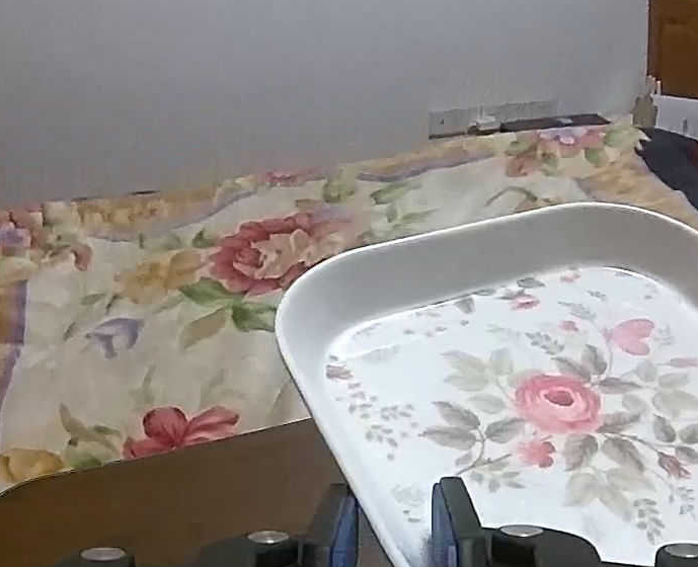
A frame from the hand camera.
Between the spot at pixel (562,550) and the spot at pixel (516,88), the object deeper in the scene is the spot at pixel (516,88).
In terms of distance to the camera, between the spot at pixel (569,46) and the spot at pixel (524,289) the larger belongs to the spot at pixel (569,46).
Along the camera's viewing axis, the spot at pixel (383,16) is 2.04m out.
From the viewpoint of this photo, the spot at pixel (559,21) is 2.14m away.
